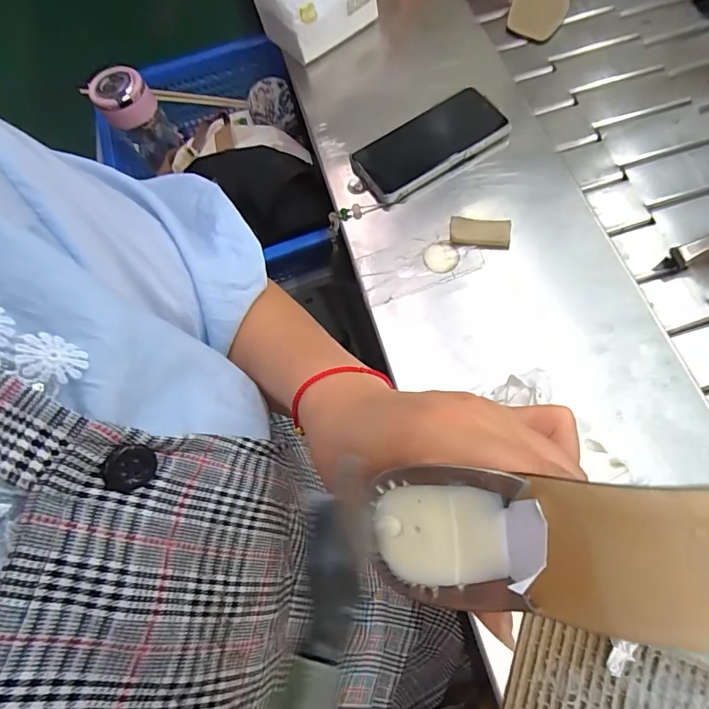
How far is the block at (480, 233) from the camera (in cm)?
43.3
